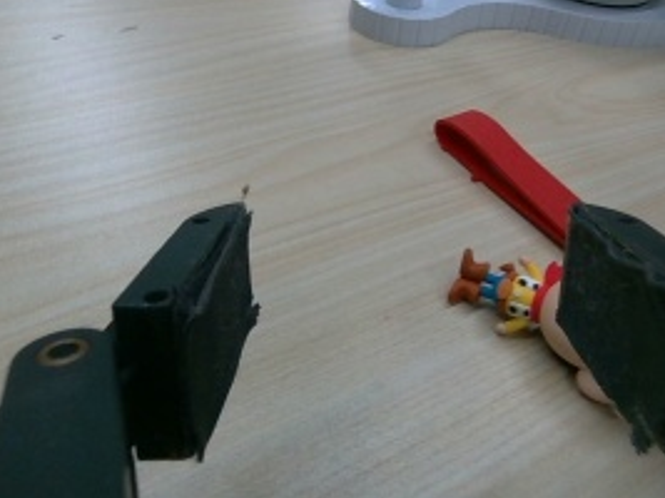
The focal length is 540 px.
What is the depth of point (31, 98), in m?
0.22
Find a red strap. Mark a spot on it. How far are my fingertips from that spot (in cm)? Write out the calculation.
Where the fingertips would meet: at (409, 237), depth ≈ 11.4 cm
Red strap: at (474, 140), depth ≈ 19.7 cm
Ahead = object depth - fingertip depth = 19.7 - 11.4 = 8.3 cm
Right of the fingertips ≈ 3.1 cm
Down from the fingertips ≈ -3.0 cm
Total distance = √(ahead² + right² + down²) = √(8.3² + 3.1² + (-3.0)²) = 9.4 cm
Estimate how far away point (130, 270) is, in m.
0.15
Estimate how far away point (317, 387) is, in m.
0.13
